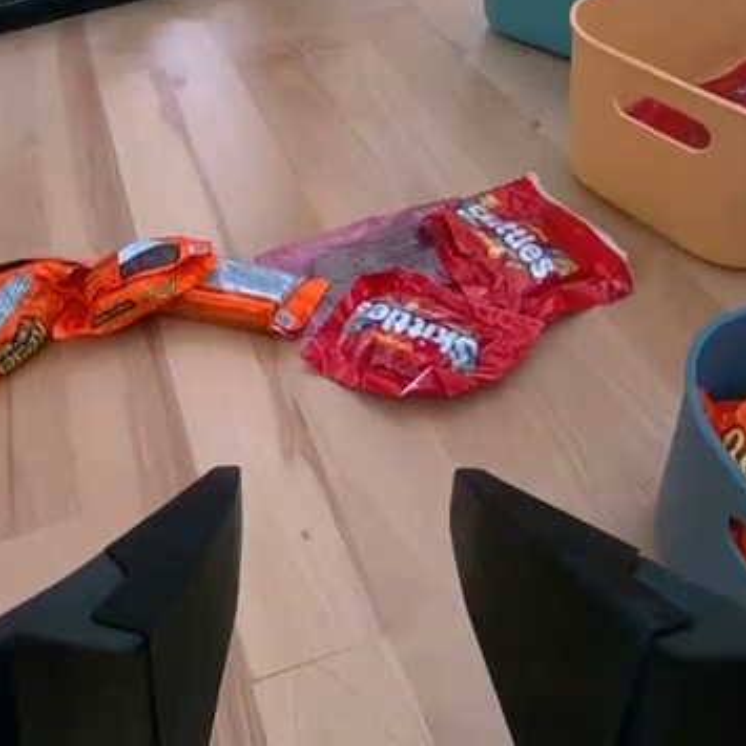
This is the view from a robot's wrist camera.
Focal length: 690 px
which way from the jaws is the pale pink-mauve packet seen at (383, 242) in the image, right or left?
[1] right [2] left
1
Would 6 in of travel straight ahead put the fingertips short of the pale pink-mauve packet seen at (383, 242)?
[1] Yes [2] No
1
